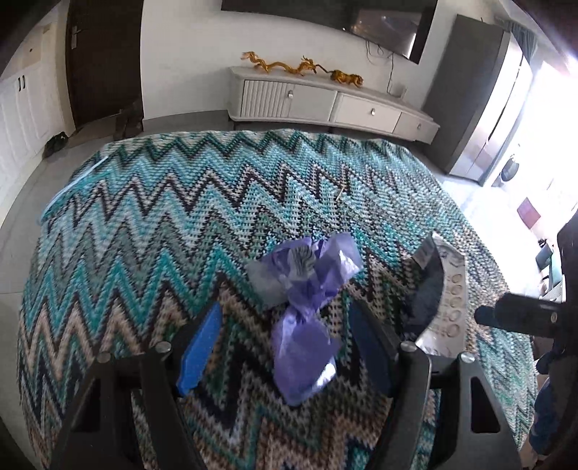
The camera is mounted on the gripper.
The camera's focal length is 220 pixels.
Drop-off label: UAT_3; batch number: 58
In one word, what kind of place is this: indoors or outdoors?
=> Indoors
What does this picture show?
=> A robot gripper is held over a crumpled purple item on a zigzag-patterned cloth, with a low white cabinet and a wall-mounted screen in the background.
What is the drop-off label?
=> The drop-off label is UAT_3.
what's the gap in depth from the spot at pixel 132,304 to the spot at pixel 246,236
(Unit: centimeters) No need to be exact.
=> 6
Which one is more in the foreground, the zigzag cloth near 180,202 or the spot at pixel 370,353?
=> spot at pixel 370,353
